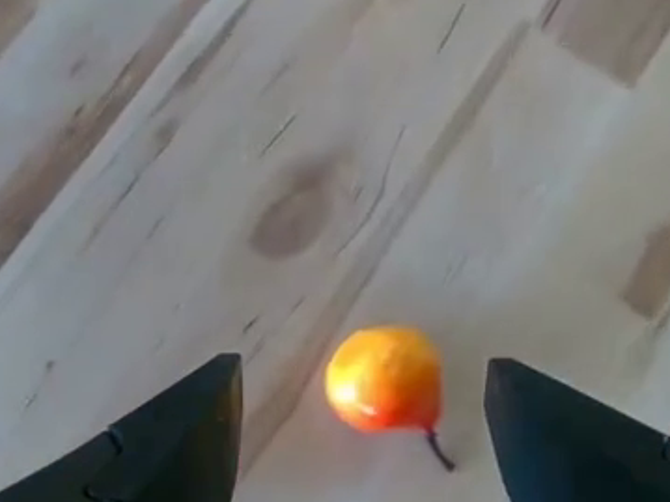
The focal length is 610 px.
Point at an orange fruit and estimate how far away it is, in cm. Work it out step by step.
Position in the image: (385, 377)
Edges: (330, 408), (443, 394)
Apparent size = sqrt((443 - 330)^2 + (408 - 394)^2) = 114 px
True size ≈ 3.2 cm
Distance = focal length * true size / apparent size = 610 * 3.2 / 114 = 17.1 cm
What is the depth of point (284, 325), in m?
0.189
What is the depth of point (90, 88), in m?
0.196
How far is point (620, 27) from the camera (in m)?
0.207
